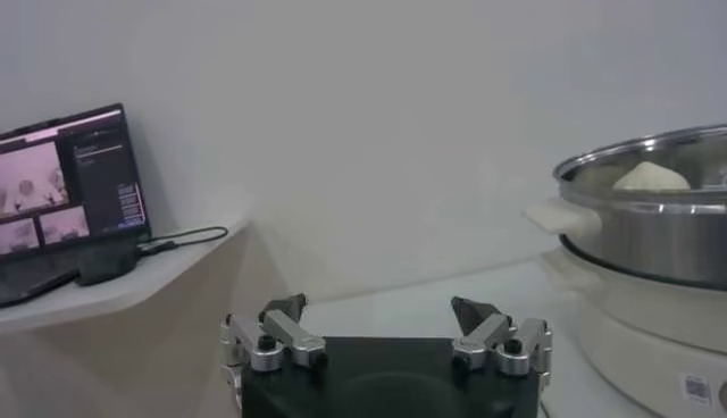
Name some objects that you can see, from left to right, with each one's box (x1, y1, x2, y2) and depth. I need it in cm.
1. black laptop: [0, 104, 150, 307]; 69.0 cm
2. black cable: [137, 226, 229, 258]; 56.4 cm

